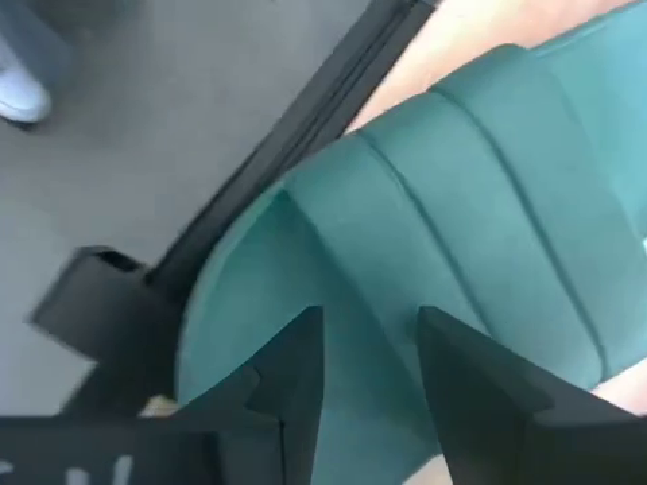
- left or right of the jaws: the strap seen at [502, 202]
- Right
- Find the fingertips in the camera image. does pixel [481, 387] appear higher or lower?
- Lower
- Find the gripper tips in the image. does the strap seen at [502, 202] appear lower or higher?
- Higher
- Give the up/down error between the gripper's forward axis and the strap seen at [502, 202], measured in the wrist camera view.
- Up: 24 mm
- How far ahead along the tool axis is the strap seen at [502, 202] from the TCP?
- Approx. 22 mm
